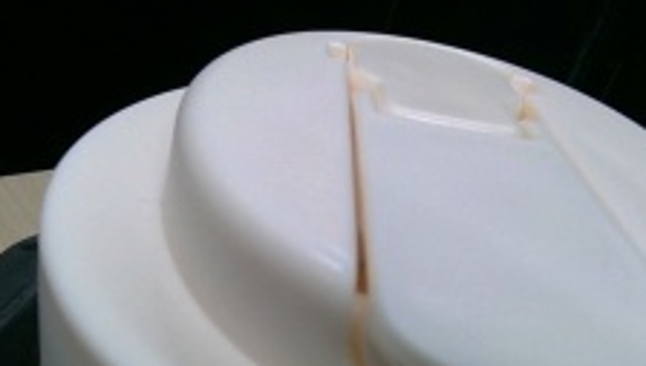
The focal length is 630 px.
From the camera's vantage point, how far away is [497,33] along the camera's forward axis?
156.1 centimetres

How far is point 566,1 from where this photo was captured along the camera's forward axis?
1452mm

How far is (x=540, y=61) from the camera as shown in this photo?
59.82 inches

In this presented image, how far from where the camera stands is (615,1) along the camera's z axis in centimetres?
153.2

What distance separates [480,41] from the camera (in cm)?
159.1

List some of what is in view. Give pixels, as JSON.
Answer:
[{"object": "cream lid", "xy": [442, 275]}]

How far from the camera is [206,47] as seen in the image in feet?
4.548

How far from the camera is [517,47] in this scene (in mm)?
1541

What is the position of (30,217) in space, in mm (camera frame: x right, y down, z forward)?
(-234, 28, 502)

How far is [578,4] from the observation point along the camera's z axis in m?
1.437
